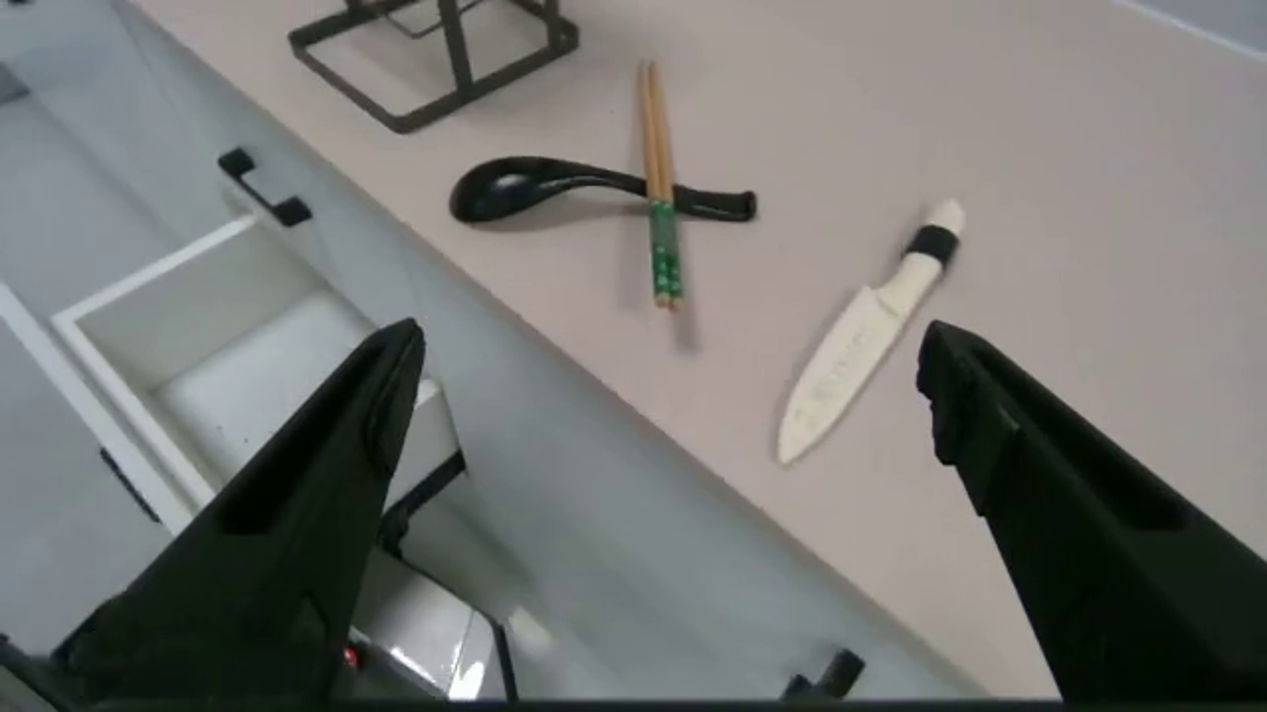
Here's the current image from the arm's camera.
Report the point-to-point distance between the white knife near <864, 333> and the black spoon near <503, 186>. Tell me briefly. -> approx 19.5 cm
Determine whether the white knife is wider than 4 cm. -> No.
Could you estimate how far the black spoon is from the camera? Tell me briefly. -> About 33.4 cm.
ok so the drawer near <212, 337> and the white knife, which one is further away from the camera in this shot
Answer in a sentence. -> That's the drawer.
